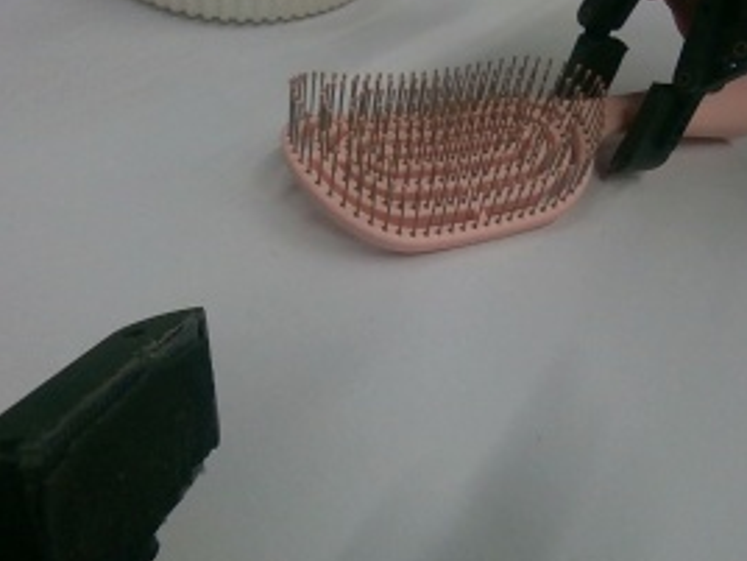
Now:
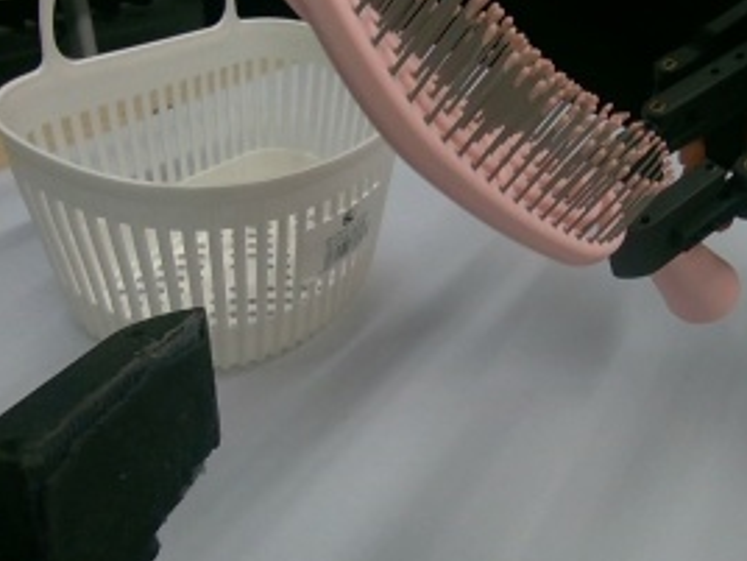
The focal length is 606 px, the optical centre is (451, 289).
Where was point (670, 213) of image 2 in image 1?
moved
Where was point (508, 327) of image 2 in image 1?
[512, 36]
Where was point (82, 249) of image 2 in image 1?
out of view
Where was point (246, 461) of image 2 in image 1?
[264, 86]
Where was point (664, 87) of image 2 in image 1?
moved
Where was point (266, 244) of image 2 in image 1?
out of view
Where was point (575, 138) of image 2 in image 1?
moved
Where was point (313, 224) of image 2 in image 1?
out of view
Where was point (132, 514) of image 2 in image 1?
on the gripper
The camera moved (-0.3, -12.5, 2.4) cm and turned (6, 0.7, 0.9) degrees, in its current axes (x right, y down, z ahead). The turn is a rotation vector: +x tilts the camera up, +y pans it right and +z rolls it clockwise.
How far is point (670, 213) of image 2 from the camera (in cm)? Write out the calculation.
Match in image 1: it moved, so can't triangulate
Depth by eye ~ 17.7 cm
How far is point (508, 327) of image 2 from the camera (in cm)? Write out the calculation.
Match in image 1: (512, 36)
Lens distortion: small
With the camera's turn undone = (512, 36) rotated by (-6, -0.7, -0.9) degrees = (499, 107)
Parallax in y = 107 - 327 = -220 px
Pixels from centre = 107 - 289 = -182 px
Depth = (focal length * move down - pixels from centre * move ahead) / parallax = (606 * (-12.5) - (-182) * 2.4) / (-220) = (-7575 - (-436.8)) / (-220) = -7138.2 / (-220) = 32.4 cm
